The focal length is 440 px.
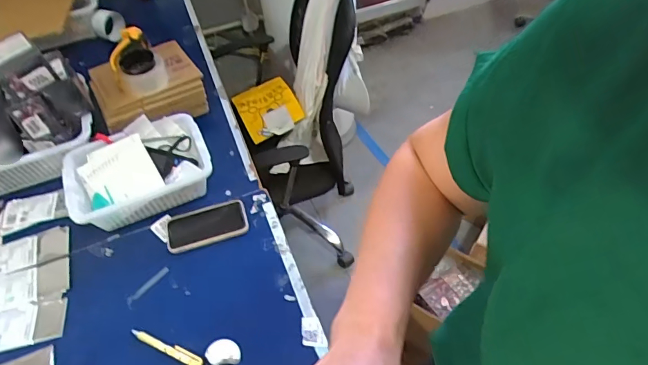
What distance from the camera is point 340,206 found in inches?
77.31

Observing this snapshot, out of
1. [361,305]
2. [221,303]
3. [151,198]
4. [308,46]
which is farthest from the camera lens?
[308,46]

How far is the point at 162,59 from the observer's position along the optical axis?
3.540 ft

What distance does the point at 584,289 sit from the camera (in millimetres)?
207

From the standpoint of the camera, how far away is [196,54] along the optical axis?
1350mm

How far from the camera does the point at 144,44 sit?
3.524ft

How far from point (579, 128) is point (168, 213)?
0.80m

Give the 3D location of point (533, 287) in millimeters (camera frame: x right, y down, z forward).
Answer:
(114, 57, 238)

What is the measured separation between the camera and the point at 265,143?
4.542ft

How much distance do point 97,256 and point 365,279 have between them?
2.277 feet

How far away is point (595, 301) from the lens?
20.1 centimetres

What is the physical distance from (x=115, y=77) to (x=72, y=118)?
0.14m

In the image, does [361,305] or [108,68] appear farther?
[108,68]

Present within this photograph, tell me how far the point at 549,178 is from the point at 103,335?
731mm

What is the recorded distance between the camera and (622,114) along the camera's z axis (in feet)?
0.65

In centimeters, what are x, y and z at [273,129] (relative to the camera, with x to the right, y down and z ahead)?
(-15.7, -16.6, 137.0)

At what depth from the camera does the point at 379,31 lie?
2606mm

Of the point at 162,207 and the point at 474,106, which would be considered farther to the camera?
the point at 162,207

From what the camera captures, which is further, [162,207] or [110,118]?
[110,118]

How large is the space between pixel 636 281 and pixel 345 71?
1.13 m

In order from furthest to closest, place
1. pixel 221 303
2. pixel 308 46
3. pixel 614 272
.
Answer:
pixel 308 46, pixel 221 303, pixel 614 272

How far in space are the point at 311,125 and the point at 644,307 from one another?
1.19 metres

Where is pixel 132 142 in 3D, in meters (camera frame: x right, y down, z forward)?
(-0.372, -0.079, 0.848)
